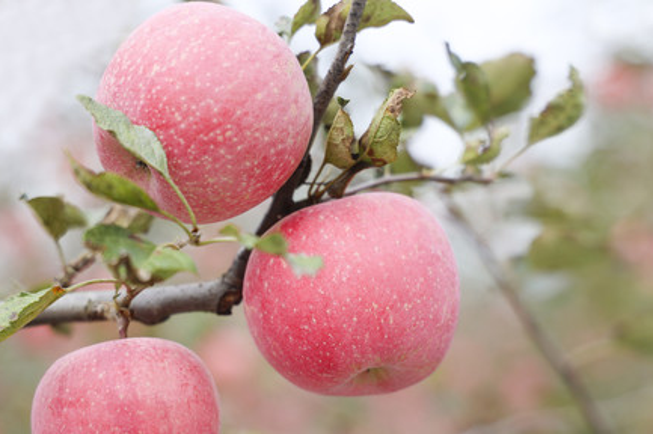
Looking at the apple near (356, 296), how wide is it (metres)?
0.080 metres.

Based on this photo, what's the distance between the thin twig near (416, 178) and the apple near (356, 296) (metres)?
0.077 metres.

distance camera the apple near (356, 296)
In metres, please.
0.362 metres.

